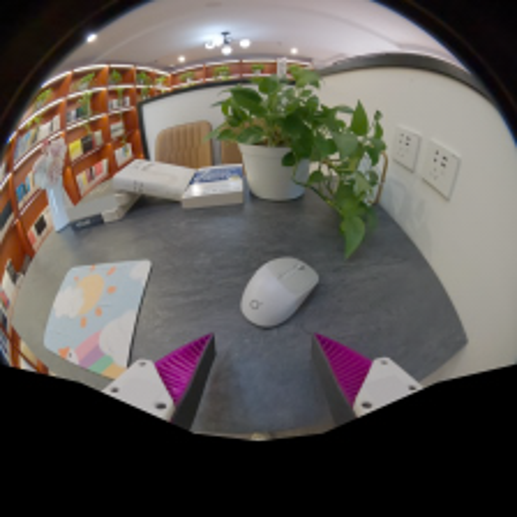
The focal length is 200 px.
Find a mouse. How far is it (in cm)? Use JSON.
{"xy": [278, 287], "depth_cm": 21.8}
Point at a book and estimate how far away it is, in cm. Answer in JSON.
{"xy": [141, 176], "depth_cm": 41.5}
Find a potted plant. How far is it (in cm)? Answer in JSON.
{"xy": [282, 128], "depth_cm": 26.6}
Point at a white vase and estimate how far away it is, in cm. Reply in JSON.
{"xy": [266, 174], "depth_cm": 38.9}
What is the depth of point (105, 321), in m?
0.216
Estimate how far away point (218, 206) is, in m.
0.428
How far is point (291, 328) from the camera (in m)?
0.220
